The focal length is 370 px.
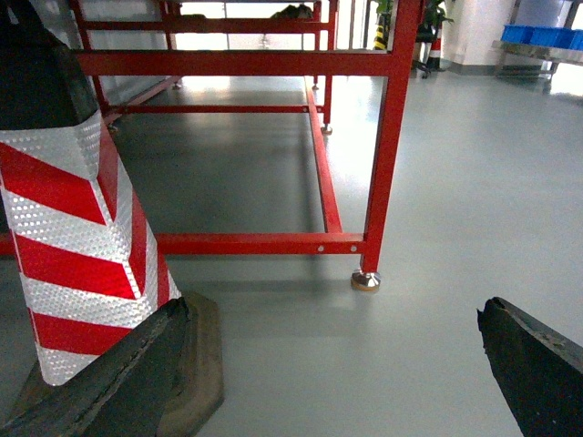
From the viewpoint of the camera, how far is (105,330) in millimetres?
581

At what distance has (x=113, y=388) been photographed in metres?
0.066

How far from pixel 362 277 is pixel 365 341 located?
7.76 inches

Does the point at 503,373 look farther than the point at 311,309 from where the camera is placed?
No

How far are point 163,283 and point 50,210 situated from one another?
260 mm

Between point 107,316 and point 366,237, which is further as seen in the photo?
point 366,237

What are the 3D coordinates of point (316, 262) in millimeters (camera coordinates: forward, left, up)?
(1059, -59, -105)

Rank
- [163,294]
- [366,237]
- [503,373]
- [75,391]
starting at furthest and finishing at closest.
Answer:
1. [366,237]
2. [163,294]
3. [503,373]
4. [75,391]

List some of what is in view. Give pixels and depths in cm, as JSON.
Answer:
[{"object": "cone", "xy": [78, 227], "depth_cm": 50.8}, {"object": "red frame post", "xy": [388, 163], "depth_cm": 78.3}]

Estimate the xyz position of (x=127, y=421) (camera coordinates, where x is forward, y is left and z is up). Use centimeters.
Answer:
(7.1, 3.3, -3.8)

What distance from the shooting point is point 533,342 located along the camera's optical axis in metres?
0.082

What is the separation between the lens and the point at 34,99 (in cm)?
43.8

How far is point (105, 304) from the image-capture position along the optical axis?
0.564m

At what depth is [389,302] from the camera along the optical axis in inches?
35.83

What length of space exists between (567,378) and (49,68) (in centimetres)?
54.8

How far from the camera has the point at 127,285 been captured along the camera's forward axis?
562 mm

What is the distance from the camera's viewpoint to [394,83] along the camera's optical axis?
691mm

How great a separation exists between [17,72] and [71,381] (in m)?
0.501
